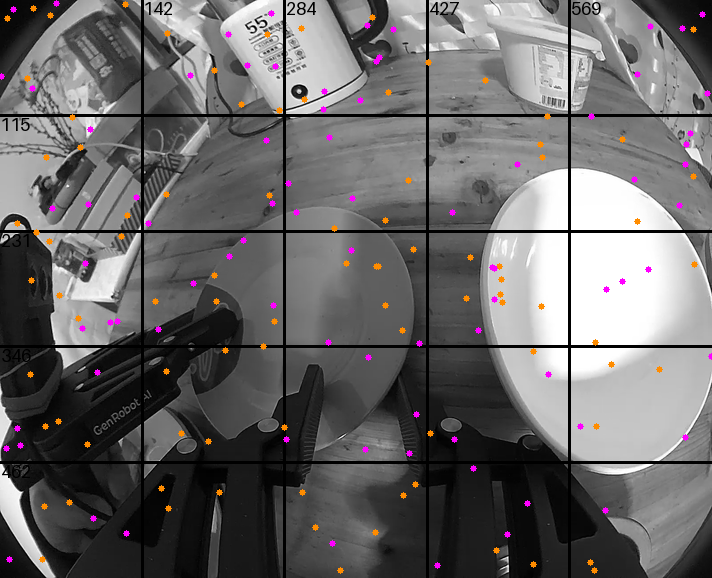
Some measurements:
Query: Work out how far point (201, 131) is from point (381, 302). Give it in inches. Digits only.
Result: 25.3
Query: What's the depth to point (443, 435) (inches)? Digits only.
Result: 2.8
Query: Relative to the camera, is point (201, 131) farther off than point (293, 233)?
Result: Yes.
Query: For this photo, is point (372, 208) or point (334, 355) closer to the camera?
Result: point (334, 355)
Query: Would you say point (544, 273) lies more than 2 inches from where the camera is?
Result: Yes.
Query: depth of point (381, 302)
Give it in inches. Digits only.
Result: 5.1
